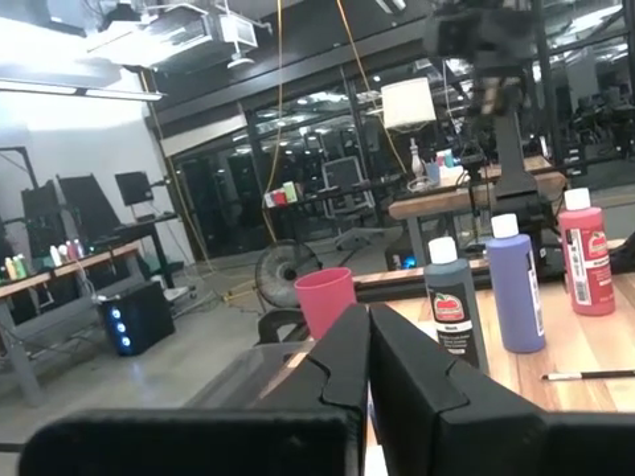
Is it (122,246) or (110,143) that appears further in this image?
(110,143)

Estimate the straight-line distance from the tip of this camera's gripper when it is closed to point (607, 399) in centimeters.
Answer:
39.3

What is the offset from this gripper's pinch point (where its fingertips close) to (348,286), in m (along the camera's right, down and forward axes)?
(0.026, 0.042, 0.440)

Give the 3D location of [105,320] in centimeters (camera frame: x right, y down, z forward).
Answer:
(-161.0, 63.0, 330.1)

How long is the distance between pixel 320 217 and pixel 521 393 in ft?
13.847

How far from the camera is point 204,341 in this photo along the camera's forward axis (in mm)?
3351

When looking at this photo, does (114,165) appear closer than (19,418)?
No

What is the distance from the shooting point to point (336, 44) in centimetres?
464.2

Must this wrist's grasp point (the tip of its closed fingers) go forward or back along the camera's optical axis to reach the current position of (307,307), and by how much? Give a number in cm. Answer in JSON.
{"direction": "forward", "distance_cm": 43.4}

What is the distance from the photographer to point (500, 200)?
2.242 feet

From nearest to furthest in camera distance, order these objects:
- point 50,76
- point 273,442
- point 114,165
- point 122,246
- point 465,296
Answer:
point 273,442 < point 465,296 < point 122,246 < point 50,76 < point 114,165

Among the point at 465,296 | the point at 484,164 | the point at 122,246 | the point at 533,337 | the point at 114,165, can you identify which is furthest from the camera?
the point at 114,165

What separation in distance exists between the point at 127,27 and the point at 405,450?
4.671 meters

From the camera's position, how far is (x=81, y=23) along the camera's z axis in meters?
3.764

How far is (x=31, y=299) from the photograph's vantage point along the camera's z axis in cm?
323.4

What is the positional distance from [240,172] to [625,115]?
4.227 m

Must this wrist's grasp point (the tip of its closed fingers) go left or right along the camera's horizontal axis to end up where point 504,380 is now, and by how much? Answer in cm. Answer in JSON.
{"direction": "right", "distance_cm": 18.8}

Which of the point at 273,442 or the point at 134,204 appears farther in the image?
the point at 134,204

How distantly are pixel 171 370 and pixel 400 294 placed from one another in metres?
2.560

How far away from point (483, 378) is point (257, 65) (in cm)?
531.9

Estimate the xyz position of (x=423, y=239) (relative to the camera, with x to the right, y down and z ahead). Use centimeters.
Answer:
(52.7, 1.0, 209.7)

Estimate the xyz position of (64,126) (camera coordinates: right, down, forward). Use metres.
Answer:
(-2.637, -1.165, 4.554)

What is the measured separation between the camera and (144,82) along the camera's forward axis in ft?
16.233

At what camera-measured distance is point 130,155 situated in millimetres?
5105

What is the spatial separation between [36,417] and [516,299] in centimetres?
322.4

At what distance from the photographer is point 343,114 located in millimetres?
4772

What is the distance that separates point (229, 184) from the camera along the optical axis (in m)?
5.320
